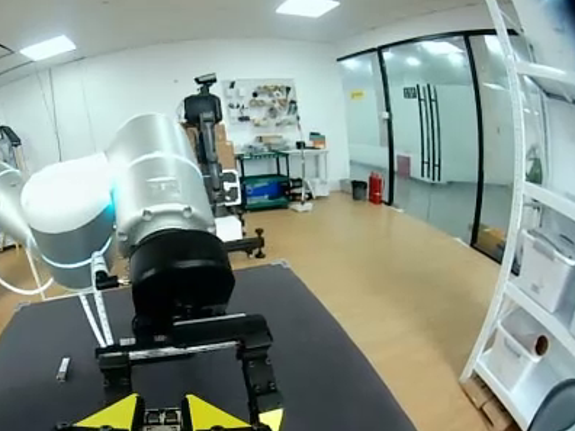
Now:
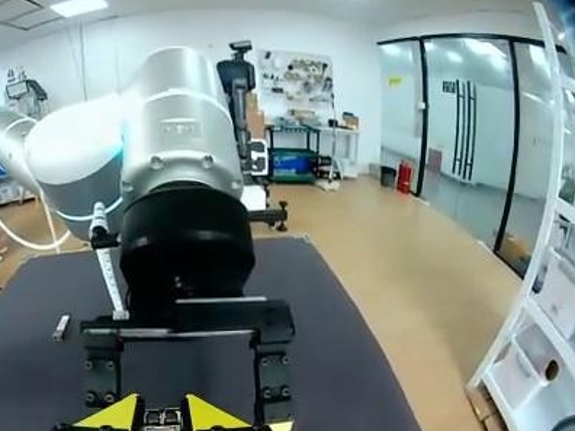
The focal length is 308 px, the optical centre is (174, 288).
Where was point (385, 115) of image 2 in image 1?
[350, 130]
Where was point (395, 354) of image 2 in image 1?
[384, 361]
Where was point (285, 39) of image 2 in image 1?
[248, 67]
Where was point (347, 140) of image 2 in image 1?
[316, 159]
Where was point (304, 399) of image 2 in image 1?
[295, 408]
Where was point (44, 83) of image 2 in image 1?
[17, 129]
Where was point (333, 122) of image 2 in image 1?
[300, 144]
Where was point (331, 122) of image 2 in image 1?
[299, 144]
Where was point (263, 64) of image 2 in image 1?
[228, 94]
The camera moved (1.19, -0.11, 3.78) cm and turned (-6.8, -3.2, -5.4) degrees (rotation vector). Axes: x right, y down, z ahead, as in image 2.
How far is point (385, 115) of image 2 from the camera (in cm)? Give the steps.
In image 1: (350, 130)
Lens distortion: too large to triangulate
Estimated depth ≈ 295.3 cm
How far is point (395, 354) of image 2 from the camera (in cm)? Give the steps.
In image 1: (384, 361)
Lens distortion: too large to triangulate
Estimated depth ≈ 117.2 cm
